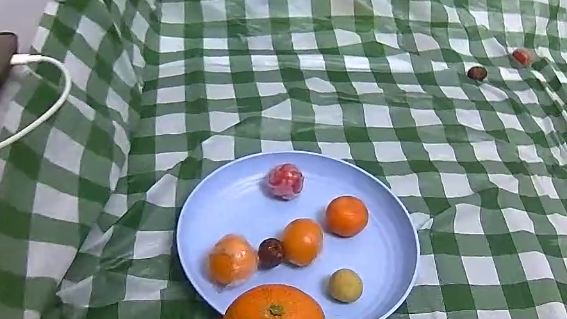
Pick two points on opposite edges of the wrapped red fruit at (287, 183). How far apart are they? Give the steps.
Physical span ~ 3.5 cm
Edges: (267, 173), (302, 190)
Span in the image = sqrt((302 - 267)**2 + (190 - 173)**2) = 39 px
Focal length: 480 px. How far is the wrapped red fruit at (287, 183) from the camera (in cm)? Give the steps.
Depth = focal length * physical span / span in the image = 480 * 3.5 / 39 = 43.1 cm
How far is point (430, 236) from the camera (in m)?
0.43
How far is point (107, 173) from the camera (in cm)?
37.5
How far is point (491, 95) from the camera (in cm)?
58.9
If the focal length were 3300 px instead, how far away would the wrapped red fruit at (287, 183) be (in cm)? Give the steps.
Depth = focal length * physical span / span in the image = 3300 * 3.5 / 39 = 296.2 cm
